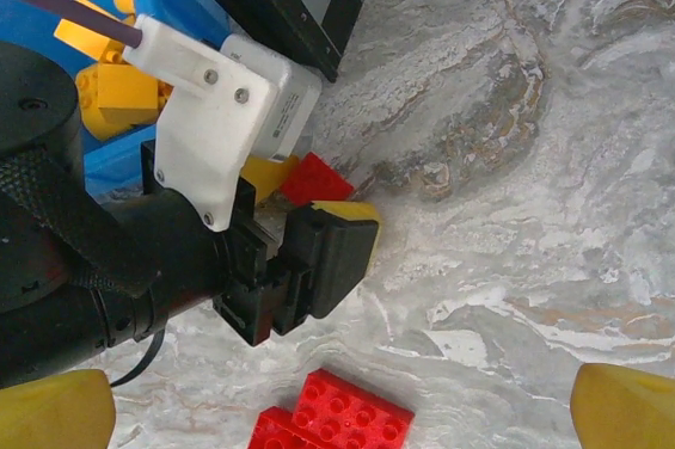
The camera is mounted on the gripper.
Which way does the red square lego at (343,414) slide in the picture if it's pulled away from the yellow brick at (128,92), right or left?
right
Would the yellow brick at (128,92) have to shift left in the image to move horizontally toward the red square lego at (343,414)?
no
